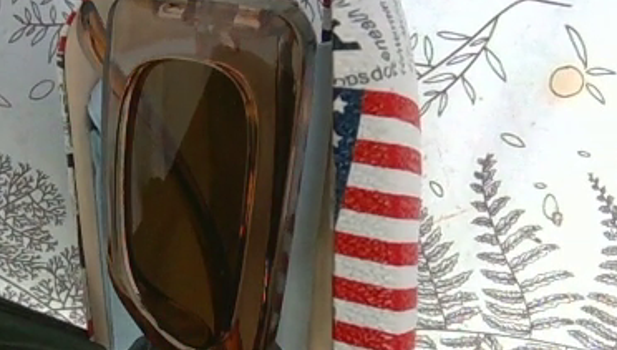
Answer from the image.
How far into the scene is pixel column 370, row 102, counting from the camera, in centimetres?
Maybe 12.3 centimetres.

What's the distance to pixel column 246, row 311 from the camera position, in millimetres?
About 128 millimetres.

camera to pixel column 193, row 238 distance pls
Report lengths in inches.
It's about 5.0 inches away.

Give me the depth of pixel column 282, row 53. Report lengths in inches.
The depth is 4.8 inches.

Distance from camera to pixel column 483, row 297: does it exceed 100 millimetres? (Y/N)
Y

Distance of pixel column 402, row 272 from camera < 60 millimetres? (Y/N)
N

